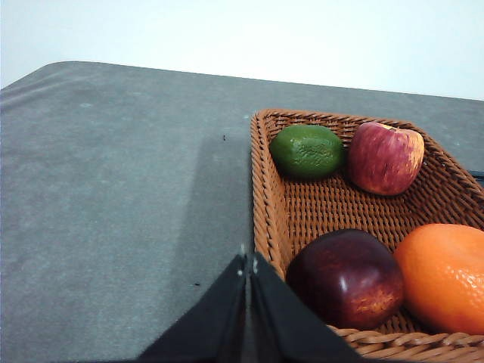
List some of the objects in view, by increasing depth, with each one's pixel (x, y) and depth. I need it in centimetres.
1. red apple: [349, 278]; 19.2 cm
2. orange fruit: [442, 265]; 20.9 cm
3. brown wicker basket: [288, 215]; 32.0 cm
4. red apple: [383, 159]; 32.7 cm

